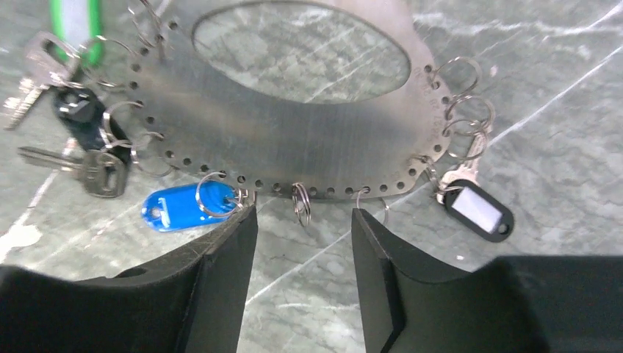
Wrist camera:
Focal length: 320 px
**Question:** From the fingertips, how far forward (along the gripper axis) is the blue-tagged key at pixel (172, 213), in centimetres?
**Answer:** approximately 1 cm

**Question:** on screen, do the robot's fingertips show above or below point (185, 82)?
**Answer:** below

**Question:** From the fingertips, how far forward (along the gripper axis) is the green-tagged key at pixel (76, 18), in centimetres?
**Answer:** approximately 8 cm

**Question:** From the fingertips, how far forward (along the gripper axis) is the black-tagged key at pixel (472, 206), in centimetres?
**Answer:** approximately 2 cm

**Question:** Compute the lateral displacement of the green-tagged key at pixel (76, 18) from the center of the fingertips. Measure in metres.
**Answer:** left by 0.11 m

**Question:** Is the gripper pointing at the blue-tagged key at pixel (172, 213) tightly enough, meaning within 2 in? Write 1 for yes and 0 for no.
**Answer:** 0

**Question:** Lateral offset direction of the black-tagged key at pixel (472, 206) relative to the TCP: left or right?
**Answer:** right

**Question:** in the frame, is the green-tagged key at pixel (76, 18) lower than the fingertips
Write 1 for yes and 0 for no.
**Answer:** 0

